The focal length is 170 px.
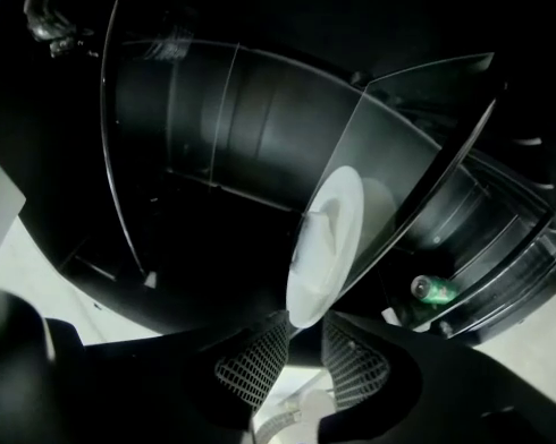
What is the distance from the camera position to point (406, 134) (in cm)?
23.2

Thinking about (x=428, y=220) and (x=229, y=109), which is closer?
(x=229, y=109)

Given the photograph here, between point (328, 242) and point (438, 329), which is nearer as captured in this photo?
point (328, 242)

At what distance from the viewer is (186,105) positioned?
0.26 metres

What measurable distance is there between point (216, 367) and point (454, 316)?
512 mm

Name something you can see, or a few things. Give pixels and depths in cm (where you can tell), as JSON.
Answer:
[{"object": "white plate", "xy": [325, 238], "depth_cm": 13.9}, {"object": "green can", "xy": [432, 285], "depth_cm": 24.9}, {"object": "glass shelf", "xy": [409, 156]}]

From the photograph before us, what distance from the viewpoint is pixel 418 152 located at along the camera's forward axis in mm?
244

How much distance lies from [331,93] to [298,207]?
21.8cm

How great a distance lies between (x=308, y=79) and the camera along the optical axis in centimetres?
21.9

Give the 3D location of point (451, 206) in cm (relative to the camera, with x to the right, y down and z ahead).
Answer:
(42.0, -4.3, 29.5)

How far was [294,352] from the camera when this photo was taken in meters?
0.18

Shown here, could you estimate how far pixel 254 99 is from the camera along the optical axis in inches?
9.71

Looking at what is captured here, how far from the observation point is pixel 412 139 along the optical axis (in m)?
0.23

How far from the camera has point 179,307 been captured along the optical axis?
0.616ft

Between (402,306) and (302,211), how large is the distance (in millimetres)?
276

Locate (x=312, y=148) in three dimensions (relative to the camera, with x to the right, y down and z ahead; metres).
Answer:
(0.058, -0.129, 0.283)

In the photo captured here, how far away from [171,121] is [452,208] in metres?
0.65

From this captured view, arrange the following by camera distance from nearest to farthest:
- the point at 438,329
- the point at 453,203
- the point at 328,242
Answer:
the point at 328,242 → the point at 438,329 → the point at 453,203
